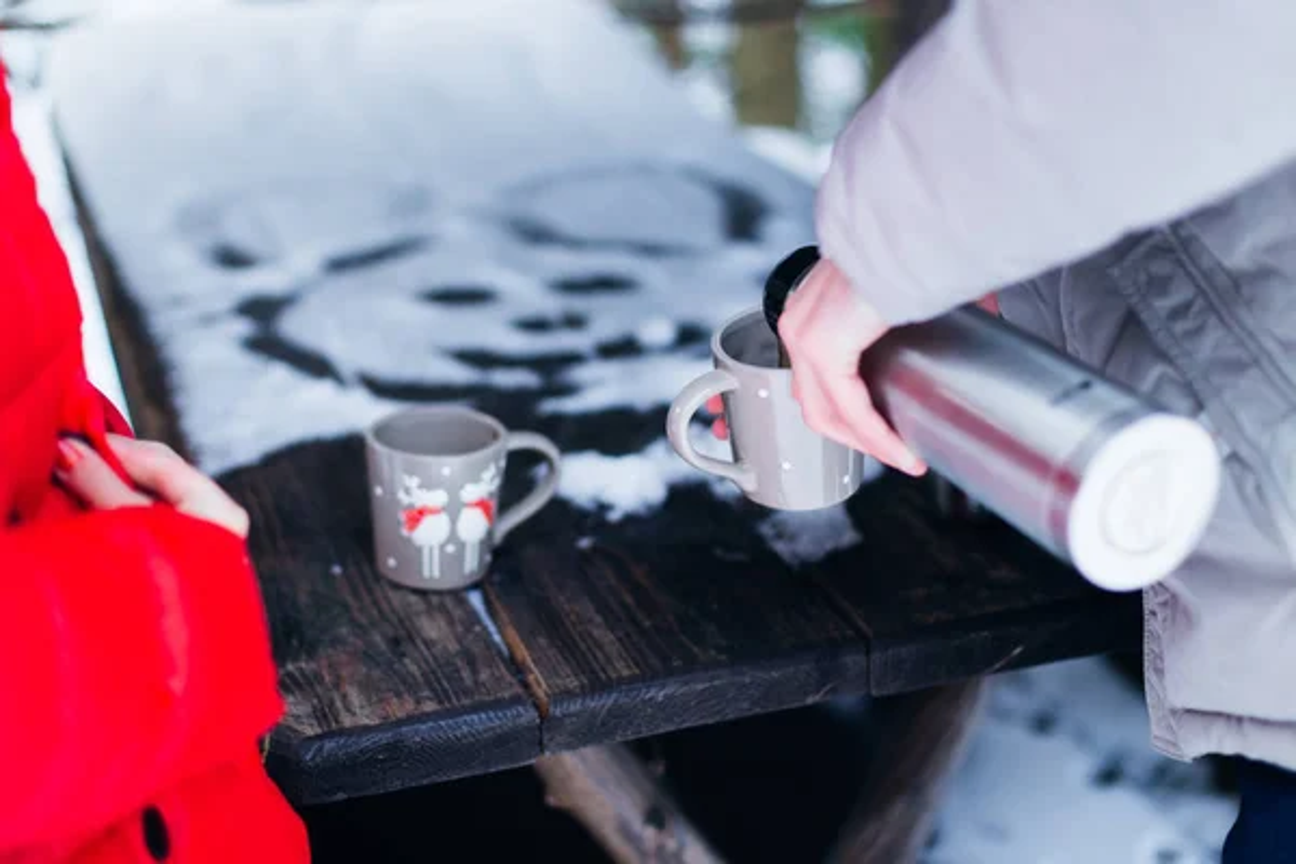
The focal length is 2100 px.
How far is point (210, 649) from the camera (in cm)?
99.3
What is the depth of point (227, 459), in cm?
145.8
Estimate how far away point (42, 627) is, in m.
0.940
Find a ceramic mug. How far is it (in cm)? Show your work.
Position in the image: (763, 426)
Endpoints: (711, 340), (824, 506)
Apparent size = √((824 − 711)² + (506 − 340)²) = 201 px
Physical size ≈ 11.4 cm
Depth = focal length × physical size / apparent size = 2100 × 11.4 / 201 = 119.1 cm
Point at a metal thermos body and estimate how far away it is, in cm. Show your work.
Position in the image: (1042, 441)
Endpoints: (774, 277), (1197, 536)
Apparent size = √((1197 − 774)² + (536 − 277)²) = 496 px
Physical size ≈ 22.5 cm
Depth = focal length × physical size / apparent size = 2100 × 22.5 / 496 = 95.3 cm
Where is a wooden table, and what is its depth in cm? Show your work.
Position in the image: (625, 621)
Endpoints: (279, 638), (1135, 603)
Apparent size = √((1135 − 279)² + (638 − 603)²) = 857 px
Physical size ≈ 50.6 cm
Depth = focal length × physical size / apparent size = 2100 × 50.6 / 857 = 124.0 cm
